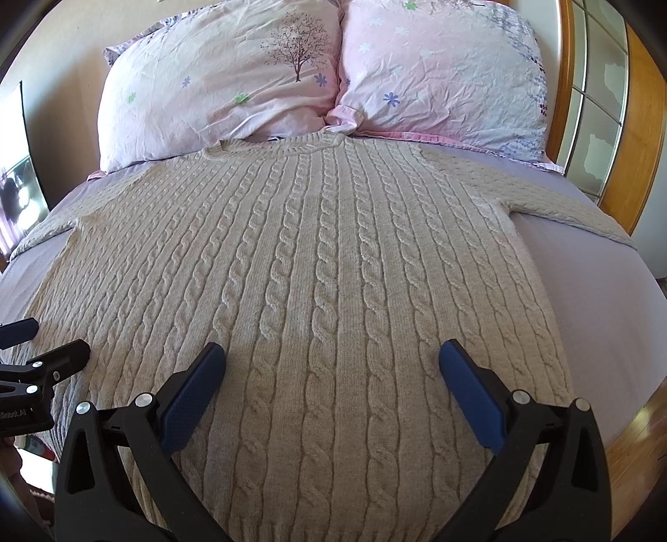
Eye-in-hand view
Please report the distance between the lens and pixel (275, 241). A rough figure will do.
0.16 m
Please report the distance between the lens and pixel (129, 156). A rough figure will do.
0.35 m
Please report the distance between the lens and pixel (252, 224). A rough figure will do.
0.18 m
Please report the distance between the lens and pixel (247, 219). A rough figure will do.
0.18 m
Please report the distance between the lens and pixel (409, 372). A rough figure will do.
0.10 m
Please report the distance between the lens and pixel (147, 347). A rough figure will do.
0.11 m
